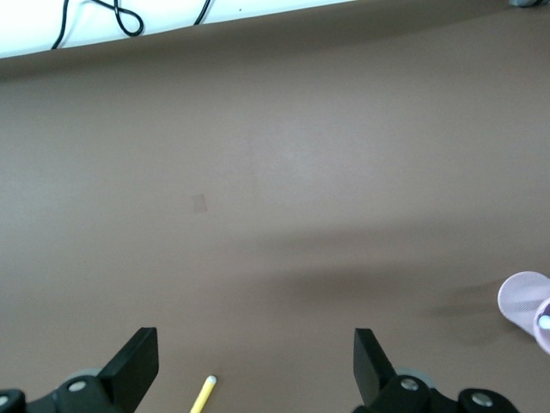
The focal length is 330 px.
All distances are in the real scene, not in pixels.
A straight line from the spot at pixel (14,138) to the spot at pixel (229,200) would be 40.7 cm long.
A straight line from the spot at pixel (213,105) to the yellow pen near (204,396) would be 48.8 cm long.
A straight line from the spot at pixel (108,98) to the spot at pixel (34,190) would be 21.5 cm long.
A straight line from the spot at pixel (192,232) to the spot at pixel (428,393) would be 49.2 cm long.
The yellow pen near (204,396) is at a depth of 56.7 cm.
